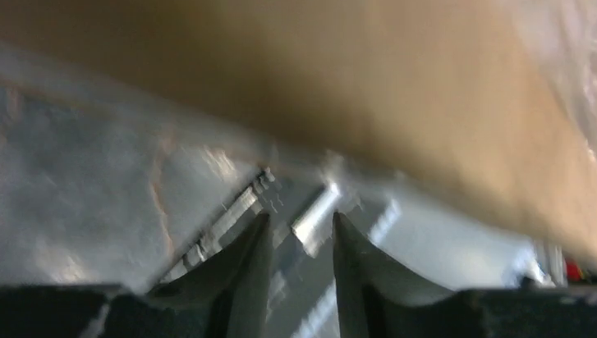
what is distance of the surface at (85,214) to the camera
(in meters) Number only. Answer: 0.159
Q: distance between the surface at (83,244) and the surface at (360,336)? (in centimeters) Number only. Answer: 14.0
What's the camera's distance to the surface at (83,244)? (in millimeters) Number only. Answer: 161
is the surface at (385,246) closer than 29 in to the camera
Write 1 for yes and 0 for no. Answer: 1
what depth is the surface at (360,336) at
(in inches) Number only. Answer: 2.9
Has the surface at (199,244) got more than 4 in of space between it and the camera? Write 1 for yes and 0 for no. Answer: 1
